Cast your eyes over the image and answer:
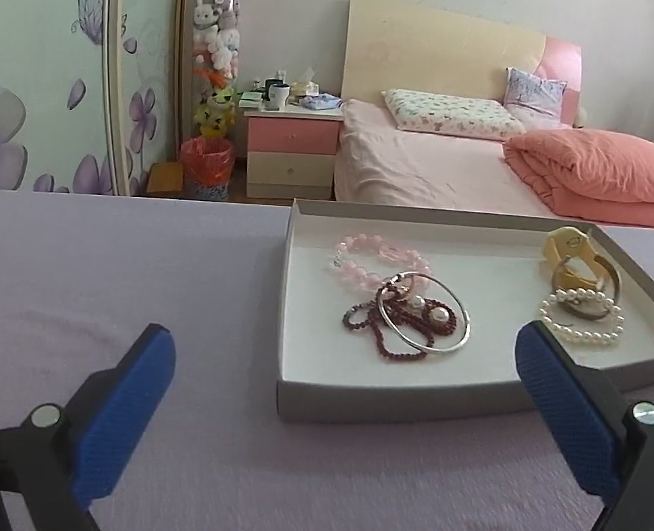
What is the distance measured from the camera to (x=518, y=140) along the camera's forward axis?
58.08 inches

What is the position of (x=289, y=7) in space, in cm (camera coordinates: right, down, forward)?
(-21.1, -131.9, 183.7)

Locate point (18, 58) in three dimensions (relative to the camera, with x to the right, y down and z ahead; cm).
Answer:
(-73.2, -44.7, 67.4)

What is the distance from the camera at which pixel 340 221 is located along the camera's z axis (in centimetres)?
37.4

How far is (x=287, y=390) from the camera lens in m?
0.20

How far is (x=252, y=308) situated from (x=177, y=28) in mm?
2078

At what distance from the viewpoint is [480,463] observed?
0.20 metres

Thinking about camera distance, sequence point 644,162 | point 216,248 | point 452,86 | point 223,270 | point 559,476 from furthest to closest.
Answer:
point 452,86 → point 644,162 → point 216,248 → point 223,270 → point 559,476

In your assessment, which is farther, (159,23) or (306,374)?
(159,23)

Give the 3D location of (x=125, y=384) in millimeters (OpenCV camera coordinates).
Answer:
(-45, 28, 83)

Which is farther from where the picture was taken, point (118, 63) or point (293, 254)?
point (118, 63)

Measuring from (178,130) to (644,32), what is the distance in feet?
10.42

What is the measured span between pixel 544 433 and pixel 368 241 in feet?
0.72

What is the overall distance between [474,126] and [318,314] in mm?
1739

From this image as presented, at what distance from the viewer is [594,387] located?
0.244 feet

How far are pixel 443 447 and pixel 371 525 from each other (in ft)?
0.20

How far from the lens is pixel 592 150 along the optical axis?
1.15 meters

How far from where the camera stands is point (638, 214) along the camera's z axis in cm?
116.4

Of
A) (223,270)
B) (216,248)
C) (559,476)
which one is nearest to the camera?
(559,476)

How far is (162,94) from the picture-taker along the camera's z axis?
176.9 centimetres

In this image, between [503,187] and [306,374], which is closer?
[306,374]

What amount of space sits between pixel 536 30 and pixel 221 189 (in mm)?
2027

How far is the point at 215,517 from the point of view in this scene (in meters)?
0.16
